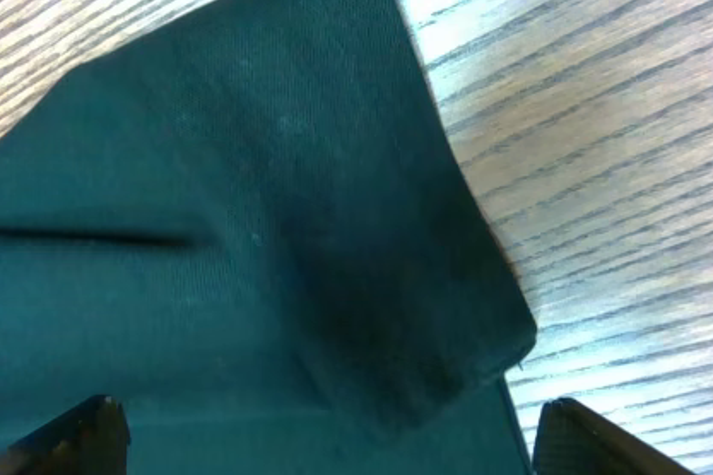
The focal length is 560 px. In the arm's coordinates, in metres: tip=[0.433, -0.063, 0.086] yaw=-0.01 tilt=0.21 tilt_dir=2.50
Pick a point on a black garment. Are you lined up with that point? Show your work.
Black garment: pixel (207, 252)
Spot straight below the gripper: (379, 247)
Gap right in the picture ≈ -0.058 m
Gap up in the picture ≈ -0.006 m
Picture right, in the arm's axes = (cos(yaw), sin(yaw)) = (cos(-0.01), sin(-0.01)) = (1.000, -0.010)
Picture up, in the arm's axes = (-sin(yaw), cos(yaw)) = (0.010, 1.000)
Move = gap right × picture right + gap up × picture up = -0.058 × (1.000, -0.010) + (-0.006) × (0.010, 1.000) = (-0.058, -0.005) m
Target = tip + move = (0.433, -0.063) + (-0.058, -0.005) = (0.375, -0.068) m
Distance to move = √((-0.058)² + (-0.005)²) = 0.058 m
Lined up (within 0.02 m)? 0.058 ≥ 0.02, so no
